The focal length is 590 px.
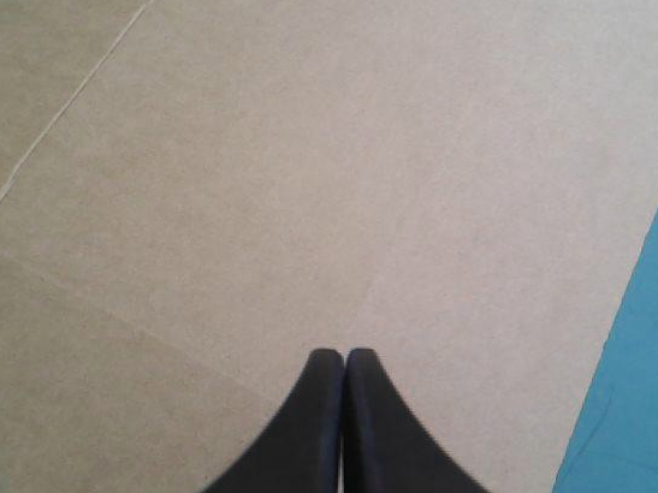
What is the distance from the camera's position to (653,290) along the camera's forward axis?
0.863ft

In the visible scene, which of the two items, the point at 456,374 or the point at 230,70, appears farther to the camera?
the point at 230,70

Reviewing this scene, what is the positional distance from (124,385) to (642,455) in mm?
216

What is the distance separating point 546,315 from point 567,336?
12 millimetres

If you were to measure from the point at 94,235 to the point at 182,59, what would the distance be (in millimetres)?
104

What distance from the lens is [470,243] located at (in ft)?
0.896

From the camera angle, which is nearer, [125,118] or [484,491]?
[484,491]

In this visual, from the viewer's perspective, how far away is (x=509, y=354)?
0.257 metres

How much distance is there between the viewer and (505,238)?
0.896ft

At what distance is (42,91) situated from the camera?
311 millimetres

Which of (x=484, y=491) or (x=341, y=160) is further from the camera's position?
(x=341, y=160)

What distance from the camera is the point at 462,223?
277 millimetres

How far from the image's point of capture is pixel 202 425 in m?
0.251

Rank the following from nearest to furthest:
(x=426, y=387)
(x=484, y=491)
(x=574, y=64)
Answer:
(x=484, y=491)
(x=426, y=387)
(x=574, y=64)

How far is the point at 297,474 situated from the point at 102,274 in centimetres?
22.2

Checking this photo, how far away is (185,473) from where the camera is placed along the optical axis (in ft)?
0.804

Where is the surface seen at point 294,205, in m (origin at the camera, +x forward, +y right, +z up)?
(0.282, -0.017, 0.020)

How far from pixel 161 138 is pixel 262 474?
248mm

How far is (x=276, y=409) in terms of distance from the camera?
0.827 ft

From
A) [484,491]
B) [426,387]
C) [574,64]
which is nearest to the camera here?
[484,491]

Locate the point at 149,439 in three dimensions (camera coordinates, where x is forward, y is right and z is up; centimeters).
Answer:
(25.0, -7.4, -8.0)

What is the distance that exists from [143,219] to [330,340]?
10.6cm

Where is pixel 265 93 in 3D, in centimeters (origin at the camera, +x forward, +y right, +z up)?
(30.4, -3.3, 7.9)
